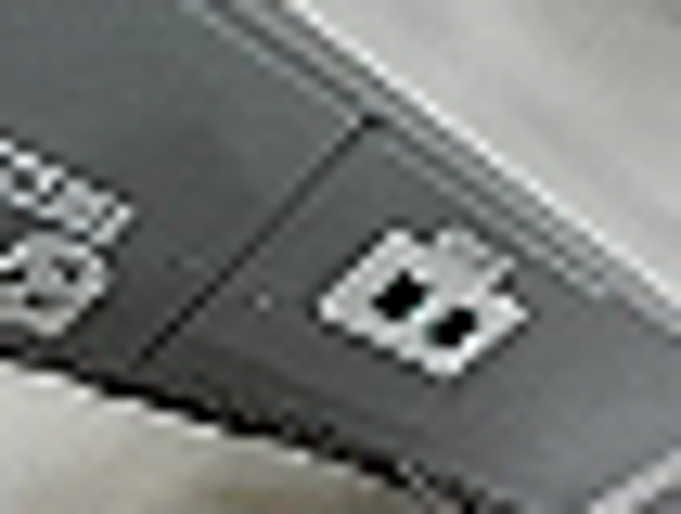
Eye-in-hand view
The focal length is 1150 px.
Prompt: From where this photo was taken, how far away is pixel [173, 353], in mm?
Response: Roughly 333 mm

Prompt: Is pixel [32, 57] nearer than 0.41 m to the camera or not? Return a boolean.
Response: True

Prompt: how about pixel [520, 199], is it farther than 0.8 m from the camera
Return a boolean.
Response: False

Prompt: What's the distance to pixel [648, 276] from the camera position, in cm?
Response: Roughly 48 cm

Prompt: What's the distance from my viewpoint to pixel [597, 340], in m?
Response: Roughly 0.41 m

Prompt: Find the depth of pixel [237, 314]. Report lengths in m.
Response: Roughly 0.34 m

